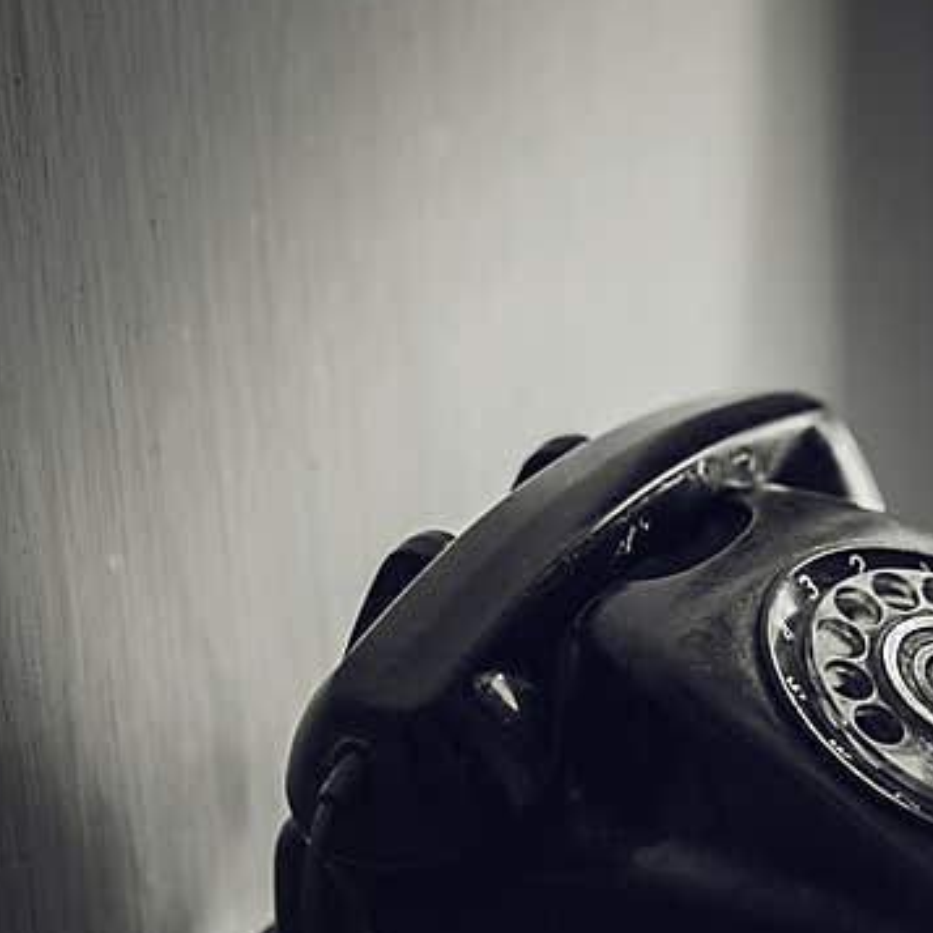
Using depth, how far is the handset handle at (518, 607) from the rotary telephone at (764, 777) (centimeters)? 7.2 cm
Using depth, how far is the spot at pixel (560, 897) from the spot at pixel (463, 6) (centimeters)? 30.9 cm
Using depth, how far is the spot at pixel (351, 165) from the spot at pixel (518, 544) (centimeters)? 17.5 cm
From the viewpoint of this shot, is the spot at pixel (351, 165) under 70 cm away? No
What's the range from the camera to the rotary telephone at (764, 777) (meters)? 0.829 m
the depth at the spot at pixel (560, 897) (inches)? 33.2 in
